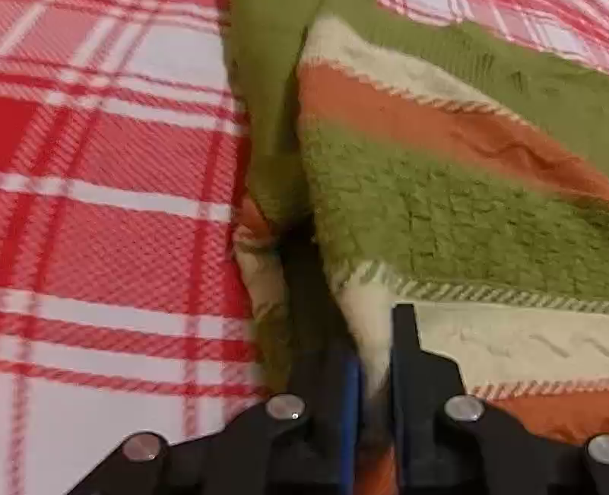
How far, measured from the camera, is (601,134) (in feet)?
0.869

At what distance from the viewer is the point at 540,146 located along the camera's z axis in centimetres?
19.5

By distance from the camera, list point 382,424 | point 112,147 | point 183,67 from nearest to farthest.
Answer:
point 382,424 → point 112,147 → point 183,67

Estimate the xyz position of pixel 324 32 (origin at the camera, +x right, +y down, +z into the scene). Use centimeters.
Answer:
(0.7, -9.4, 18.9)

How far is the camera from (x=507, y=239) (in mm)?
164

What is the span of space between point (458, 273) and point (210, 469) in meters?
0.111

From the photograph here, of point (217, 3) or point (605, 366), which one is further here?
point (217, 3)

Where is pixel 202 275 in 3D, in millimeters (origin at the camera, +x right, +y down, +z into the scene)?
(-32, 9, 141)

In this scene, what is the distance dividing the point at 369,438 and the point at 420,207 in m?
0.084

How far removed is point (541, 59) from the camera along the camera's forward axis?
316 millimetres

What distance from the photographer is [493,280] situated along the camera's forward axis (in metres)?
0.155

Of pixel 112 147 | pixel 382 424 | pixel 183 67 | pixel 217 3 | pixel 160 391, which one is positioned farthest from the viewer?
pixel 217 3

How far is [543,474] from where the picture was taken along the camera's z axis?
0.195ft

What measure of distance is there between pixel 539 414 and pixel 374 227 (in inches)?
3.46

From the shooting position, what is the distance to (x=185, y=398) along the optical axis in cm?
12.0

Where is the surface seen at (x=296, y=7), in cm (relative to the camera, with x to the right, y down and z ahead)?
(-0.7, -11.5, 20.4)

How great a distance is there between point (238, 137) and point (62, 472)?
13.2cm

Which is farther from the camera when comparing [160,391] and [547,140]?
[547,140]

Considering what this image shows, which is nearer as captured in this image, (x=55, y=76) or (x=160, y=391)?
(x=160, y=391)

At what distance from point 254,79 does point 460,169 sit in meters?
0.091

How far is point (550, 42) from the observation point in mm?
361

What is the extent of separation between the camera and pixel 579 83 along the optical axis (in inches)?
11.85

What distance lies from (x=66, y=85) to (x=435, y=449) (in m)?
0.175
